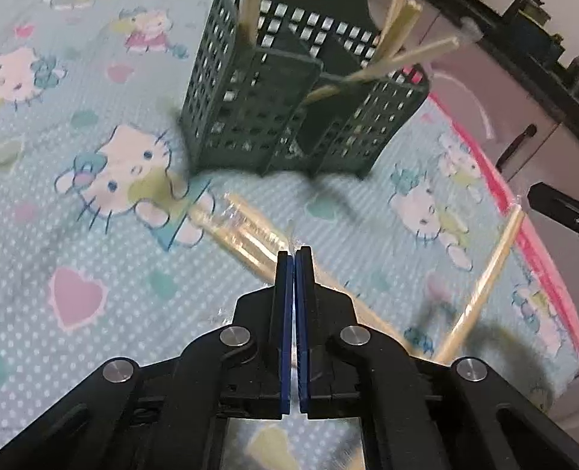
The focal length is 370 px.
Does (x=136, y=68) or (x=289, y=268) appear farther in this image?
(x=136, y=68)

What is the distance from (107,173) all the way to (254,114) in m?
0.110

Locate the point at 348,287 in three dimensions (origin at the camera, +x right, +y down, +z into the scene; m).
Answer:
(0.041, 0.038, 0.262)

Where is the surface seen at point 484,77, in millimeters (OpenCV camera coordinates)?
(396, -301, 623)

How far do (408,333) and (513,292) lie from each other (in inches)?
7.06

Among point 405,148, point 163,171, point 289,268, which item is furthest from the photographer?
point 405,148

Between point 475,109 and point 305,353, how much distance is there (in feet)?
2.409

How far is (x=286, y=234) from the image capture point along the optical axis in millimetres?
267

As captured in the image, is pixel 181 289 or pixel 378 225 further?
pixel 378 225

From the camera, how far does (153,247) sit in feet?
0.702

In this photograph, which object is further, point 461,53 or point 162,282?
point 461,53

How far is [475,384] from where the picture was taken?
0.064 m

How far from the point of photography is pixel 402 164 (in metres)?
0.399

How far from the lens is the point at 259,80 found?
0.719ft

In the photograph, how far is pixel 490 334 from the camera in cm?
29.3

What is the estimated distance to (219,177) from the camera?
272mm

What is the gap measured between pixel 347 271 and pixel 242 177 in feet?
0.351

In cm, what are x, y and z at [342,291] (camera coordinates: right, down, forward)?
(3.7, 4.0, 25.6)

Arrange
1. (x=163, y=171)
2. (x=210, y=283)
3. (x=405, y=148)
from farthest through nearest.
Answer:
(x=405, y=148) → (x=163, y=171) → (x=210, y=283)

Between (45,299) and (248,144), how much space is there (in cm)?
17.8

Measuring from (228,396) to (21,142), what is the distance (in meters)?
0.240

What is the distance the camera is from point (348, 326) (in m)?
0.088

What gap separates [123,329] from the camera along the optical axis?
0.582 feet
